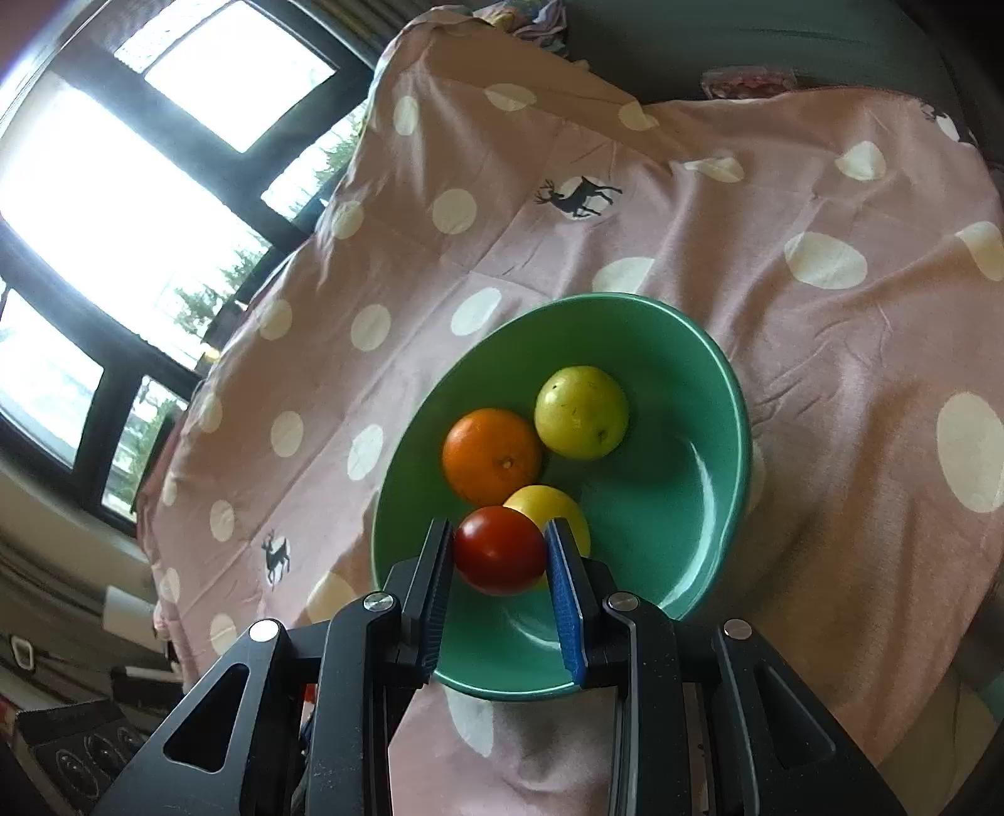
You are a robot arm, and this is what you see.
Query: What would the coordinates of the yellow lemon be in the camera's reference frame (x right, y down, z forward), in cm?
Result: (2.7, 3.6, 18.9)
